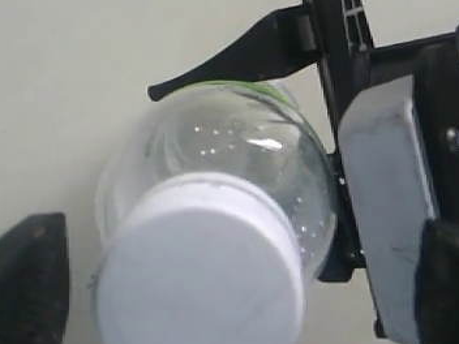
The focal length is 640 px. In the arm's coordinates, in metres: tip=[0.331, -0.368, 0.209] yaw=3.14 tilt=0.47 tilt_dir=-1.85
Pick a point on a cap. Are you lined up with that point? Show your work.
Cap: at (198, 286)
Going straight down, the gripper lands at: (249, 260)
Gap right in the picture ≈ -0.010 m
Gap up in the picture ≈ -0.005 m
Picture right, in the arm's axes = (cos(yaw), sin(yaw)) = (cos(3.14), sin(3.14)) = (-1.000, 0.002)
Picture up, in the arm's axes = (-sin(yaw), cos(yaw)) = (-0.002, -1.000)
Move = gap right * picture right + gap up * picture up = -0.010 * (-1.000, 0.002) + (-0.005) * (-0.002, -1.000) = (0.010, 0.005) m
Target = tip + move = (0.331, -0.368) + (0.010, 0.005) = (0.341, -0.363) m
Length of the move = sqrt(0.010^2 + 0.005^2) = 0.011 m
Lined up (within 0.02 m)? 0.011 < 0.02, so yes
